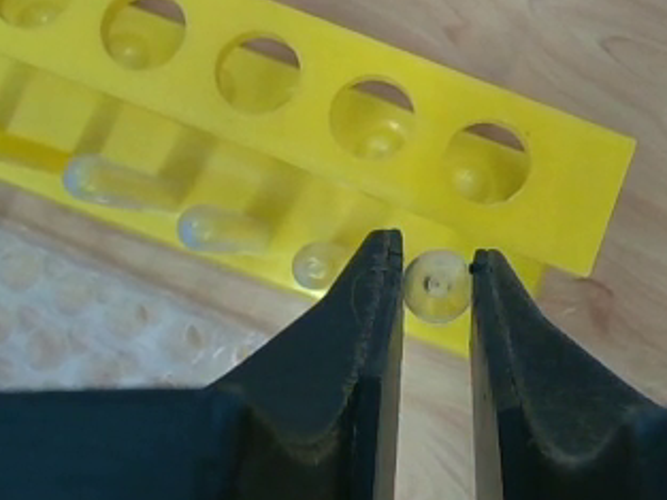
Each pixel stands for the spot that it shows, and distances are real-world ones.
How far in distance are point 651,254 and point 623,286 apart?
16 mm

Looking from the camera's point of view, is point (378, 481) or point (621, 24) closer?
point (378, 481)

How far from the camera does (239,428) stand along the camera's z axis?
0.136 feet

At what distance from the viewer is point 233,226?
23.8cm

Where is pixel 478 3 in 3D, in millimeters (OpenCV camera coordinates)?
(54, -93, 302)

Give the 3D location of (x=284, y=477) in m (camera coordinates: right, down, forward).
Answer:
(-0.002, 0.012, 0.046)

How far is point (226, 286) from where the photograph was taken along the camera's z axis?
0.306 metres

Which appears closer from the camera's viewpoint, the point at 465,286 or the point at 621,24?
the point at 465,286

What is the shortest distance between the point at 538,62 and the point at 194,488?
0.287m

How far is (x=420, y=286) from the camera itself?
140 millimetres

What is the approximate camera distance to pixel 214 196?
29.5cm

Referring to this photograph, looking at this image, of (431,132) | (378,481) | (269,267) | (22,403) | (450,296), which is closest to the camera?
(22,403)

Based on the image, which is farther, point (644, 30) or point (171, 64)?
point (644, 30)

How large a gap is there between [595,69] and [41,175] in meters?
0.201

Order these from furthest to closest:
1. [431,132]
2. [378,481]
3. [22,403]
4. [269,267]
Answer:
[269,267]
[431,132]
[378,481]
[22,403]

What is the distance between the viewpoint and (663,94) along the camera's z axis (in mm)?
296

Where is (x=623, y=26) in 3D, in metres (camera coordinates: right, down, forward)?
(0.109, -0.084, 0.298)

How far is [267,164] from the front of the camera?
0.964 feet

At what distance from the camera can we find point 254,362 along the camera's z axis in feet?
0.313

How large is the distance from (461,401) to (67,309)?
14.2cm

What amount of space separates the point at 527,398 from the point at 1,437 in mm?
56

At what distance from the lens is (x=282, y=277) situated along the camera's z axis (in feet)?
0.964

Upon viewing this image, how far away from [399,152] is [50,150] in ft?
0.388
